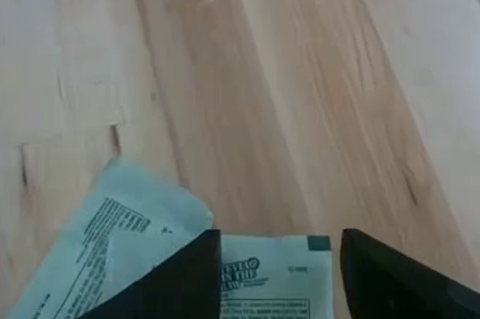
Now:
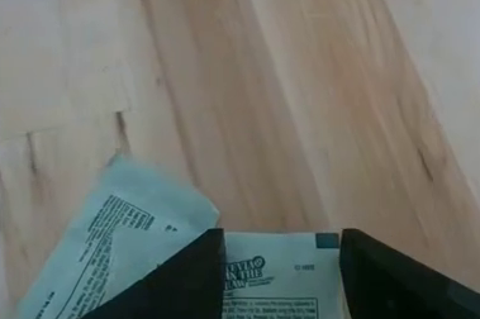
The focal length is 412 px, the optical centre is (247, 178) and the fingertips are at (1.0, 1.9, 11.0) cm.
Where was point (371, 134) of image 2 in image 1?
[360, 157]
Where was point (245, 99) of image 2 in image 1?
[238, 116]
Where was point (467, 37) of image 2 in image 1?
[453, 68]
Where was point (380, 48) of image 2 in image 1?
[371, 76]
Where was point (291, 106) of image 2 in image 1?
[283, 126]
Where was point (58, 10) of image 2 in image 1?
[57, 22]
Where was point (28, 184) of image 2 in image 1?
[18, 194]
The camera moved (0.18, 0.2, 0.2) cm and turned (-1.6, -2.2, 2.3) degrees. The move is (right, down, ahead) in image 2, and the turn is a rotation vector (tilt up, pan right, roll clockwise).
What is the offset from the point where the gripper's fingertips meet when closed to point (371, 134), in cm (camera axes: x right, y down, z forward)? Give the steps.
Same point in image 1: (360, 157)
Lens distortion: small
Corrected for the turn = (360, 157) rotated by (1.6, 2.2, -2.3) degrees = (376, 140)
Disparity in y = 140 - 134 = 6 px, too small to triangulate
Depth: about 12.2 cm
Right of the camera = (x - centre x) * depth / focal length = (371 - 247) * 12.2 / 412 = 3.7 cm
Down from the camera = (y - centre y) * depth / focal length = (134 - 178) * 12.2 / 412 = -1.3 cm
From the fingertips = (right, down, depth) - fingertips = (3.7, -1.3, 12.2) - (1.0, 1.9, 11.0) = (2.7, -3.2, 1.2) cm
Between the fingers? no
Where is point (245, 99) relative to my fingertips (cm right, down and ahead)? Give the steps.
Same point in image 1: (238, 116)
Lens distortion: small
Corrected for the turn = (238, 116) rotated by (1.6, 2.2, -2.3) degrees = (251, 104)
Disparity in x = 251 - 245 = 6 px, too small to triangulate
Depth: about 12.2 cm
Right of the camera = (x - centre x) * depth / focal length = (245 - 247) * 12.2 / 412 = -0.1 cm
Down from the camera = (y - centre y) * depth / focal length = (99 - 178) * 12.2 / 412 = -2.3 cm
From the fingertips = (right, down, depth) - fingertips = (-0.1, -2.3, 12.2) - (1.0, 1.9, 11.0) = (-1.1, -4.2, 1.2) cm
Between the fingers? no
